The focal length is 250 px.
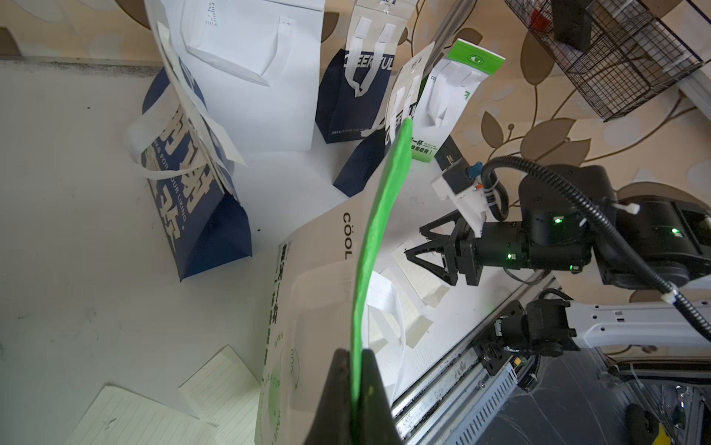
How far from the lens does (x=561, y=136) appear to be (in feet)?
2.098

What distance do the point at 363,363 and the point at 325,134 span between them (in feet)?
1.748

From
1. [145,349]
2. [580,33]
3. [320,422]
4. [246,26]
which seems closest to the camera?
[320,422]

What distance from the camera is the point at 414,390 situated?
425mm

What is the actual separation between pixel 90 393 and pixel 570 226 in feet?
1.793

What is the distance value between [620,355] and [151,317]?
3.352ft

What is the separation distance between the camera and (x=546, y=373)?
55.5 cm

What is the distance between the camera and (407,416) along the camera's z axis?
0.402 m

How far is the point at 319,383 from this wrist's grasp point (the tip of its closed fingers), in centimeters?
3.6

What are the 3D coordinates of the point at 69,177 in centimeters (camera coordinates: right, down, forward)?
(-40.5, -6.0, 35.1)

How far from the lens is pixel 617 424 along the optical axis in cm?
58.1

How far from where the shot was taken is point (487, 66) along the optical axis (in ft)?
1.657

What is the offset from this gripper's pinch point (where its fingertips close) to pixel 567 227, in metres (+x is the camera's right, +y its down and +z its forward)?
(0.217, -0.046, 0.158)

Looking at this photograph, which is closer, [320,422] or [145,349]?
[320,422]

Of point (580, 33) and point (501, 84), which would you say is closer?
point (580, 33)

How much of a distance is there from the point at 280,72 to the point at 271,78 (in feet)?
0.061

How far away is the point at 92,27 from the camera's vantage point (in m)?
0.417

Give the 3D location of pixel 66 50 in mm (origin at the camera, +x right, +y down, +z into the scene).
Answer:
(-495, -275, 425)

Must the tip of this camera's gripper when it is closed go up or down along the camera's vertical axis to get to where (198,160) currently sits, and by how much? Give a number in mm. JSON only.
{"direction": "up", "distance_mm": 113}

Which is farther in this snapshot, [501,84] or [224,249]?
[501,84]

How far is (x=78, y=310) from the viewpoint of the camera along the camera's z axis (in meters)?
0.301

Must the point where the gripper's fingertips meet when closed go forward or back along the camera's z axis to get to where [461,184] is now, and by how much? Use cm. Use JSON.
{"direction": "forward", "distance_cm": 23.3}

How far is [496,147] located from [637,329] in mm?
539

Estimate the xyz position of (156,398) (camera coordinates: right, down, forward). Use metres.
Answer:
(-0.239, 0.199, 0.298)

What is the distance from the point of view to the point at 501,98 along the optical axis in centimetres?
72.8

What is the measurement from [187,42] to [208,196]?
25.1cm

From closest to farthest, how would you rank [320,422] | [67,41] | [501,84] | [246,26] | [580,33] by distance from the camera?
1. [320,422]
2. [246,26]
3. [67,41]
4. [580,33]
5. [501,84]
